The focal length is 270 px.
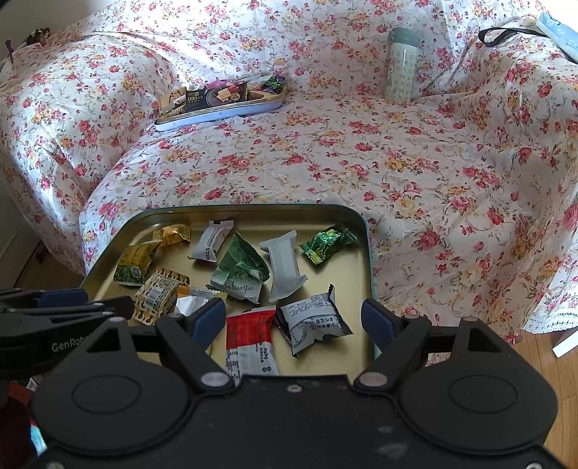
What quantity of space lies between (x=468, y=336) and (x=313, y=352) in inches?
6.34

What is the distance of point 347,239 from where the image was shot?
283 mm

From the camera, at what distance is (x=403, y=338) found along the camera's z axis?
0.074 meters

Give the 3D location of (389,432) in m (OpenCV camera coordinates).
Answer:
(0.018, 0.038, 0.040)

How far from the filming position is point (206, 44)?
0.541m

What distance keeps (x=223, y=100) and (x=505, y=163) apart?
53.3cm

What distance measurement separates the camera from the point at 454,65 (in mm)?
430

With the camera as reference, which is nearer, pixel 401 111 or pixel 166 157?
pixel 166 157

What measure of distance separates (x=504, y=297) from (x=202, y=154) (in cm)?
49.5

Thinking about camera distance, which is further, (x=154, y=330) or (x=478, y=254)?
(x=478, y=254)

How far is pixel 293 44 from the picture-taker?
533 millimetres

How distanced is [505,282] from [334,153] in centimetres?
30.5

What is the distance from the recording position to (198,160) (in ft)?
1.350

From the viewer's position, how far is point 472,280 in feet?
0.908

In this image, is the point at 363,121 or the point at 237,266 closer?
the point at 237,266

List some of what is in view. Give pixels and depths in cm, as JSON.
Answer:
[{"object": "bottle", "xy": [400, 65], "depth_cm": 48.1}]

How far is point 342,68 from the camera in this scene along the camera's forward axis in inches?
22.98

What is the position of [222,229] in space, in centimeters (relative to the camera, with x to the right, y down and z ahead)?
(-8.7, -0.9, 30.9)
